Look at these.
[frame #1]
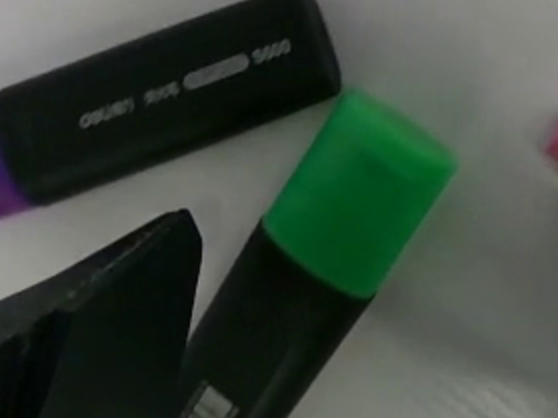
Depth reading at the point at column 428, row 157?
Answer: The point at column 428, row 157 appears at a camera distance of 14.3 cm.
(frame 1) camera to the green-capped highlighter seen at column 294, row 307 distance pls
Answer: Judging by eye, the green-capped highlighter seen at column 294, row 307 is 15.7 cm from the camera.
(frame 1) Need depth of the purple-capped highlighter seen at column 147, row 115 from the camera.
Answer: In camera coordinates, the purple-capped highlighter seen at column 147, row 115 has a depth of 16.3 cm.
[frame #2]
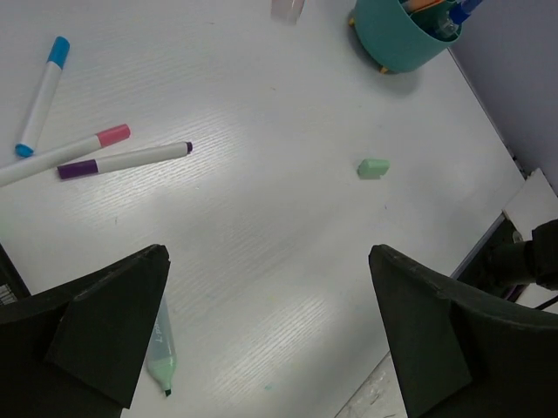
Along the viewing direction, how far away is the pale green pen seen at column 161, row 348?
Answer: The estimated depth of the pale green pen seen at column 161, row 348 from the camera is 29.5 cm.
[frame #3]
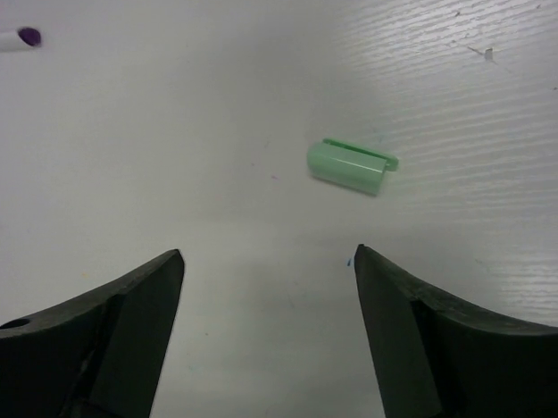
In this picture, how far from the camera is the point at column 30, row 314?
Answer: The point at column 30, row 314 lies at roughly 31.2 cm from the camera.
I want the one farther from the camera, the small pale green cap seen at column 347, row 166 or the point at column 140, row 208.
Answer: Seen from the camera, of the small pale green cap seen at column 347, row 166 and the point at column 140, row 208 the further one is the point at column 140, row 208.
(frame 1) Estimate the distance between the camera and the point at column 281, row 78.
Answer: The picture puts the point at column 281, row 78 at a depth of 15.2 cm.
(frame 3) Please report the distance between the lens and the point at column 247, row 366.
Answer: From the lens, the point at column 247, row 366 is about 24.2 cm away.
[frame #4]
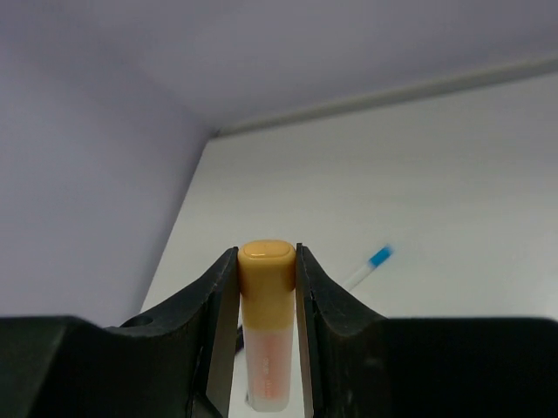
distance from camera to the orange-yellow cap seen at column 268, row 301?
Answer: The orange-yellow cap seen at column 268, row 301 has a depth from the camera of 14.3 cm.
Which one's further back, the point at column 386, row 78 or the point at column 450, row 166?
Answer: Seen from the camera, of the point at column 386, row 78 and the point at column 450, row 166 the further one is the point at column 386, row 78.
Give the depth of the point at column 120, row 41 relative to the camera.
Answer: The point at column 120, row 41 has a depth from the camera of 60.1 cm.
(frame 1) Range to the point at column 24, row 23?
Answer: The depth at the point at column 24, row 23 is 18.6 cm.
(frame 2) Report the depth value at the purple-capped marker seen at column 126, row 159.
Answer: Measured from the camera, the purple-capped marker seen at column 126, row 159 is 31.8 cm away.
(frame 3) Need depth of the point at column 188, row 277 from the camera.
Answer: The point at column 188, row 277 sits 24.7 cm from the camera.
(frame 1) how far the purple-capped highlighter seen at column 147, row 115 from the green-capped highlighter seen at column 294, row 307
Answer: Going straight from the purple-capped highlighter seen at column 147, row 115 to the green-capped highlighter seen at column 294, row 307 covers 4.8 cm.
